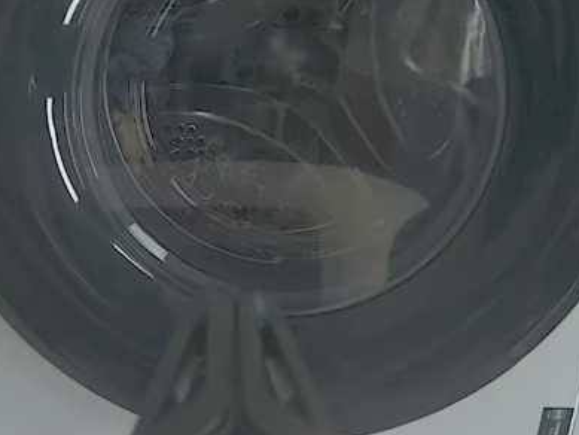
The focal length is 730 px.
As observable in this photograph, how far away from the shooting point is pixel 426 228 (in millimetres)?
513

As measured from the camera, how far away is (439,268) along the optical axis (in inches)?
20.12

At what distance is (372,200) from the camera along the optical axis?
529 mm

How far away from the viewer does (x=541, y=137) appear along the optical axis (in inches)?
18.39

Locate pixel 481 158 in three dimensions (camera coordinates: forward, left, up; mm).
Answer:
(493, -125, 39)

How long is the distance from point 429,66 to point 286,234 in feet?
0.510

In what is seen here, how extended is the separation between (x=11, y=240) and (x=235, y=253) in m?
0.161

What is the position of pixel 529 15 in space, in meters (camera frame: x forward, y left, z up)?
(0.443, -0.140, 0.119)

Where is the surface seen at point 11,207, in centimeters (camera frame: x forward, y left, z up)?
(49.5, 19.2, 0.7)

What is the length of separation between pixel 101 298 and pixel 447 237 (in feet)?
0.805

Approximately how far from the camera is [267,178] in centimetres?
54.5

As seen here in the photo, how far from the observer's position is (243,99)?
1.751 ft

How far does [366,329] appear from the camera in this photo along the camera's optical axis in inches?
20.91

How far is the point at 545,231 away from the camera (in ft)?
1.585

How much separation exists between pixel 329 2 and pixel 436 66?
8.4 cm

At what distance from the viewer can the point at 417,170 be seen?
51.5 cm
